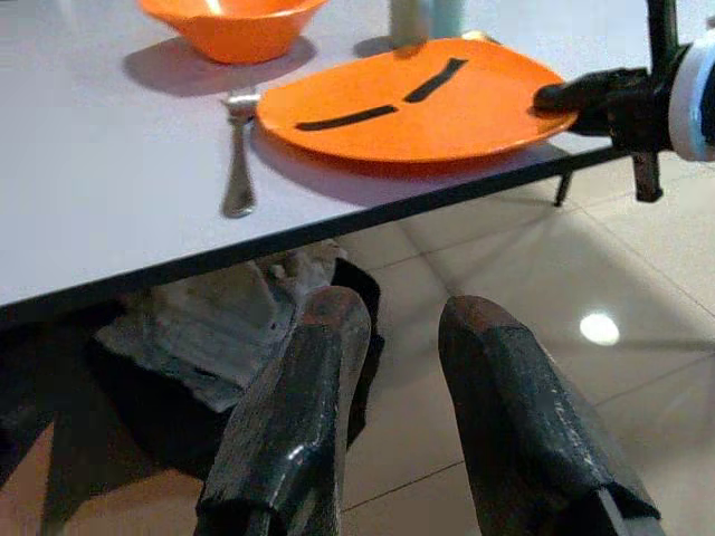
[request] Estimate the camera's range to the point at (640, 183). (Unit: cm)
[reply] about 27.2 cm
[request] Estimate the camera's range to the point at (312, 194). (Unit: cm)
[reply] about 28.5 cm
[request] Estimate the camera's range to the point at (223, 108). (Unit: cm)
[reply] about 37.2 cm
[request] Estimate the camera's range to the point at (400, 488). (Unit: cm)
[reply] about 77.4 cm
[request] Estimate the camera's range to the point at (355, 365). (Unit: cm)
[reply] about 8.6 cm
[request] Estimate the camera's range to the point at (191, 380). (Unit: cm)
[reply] about 73.6 cm
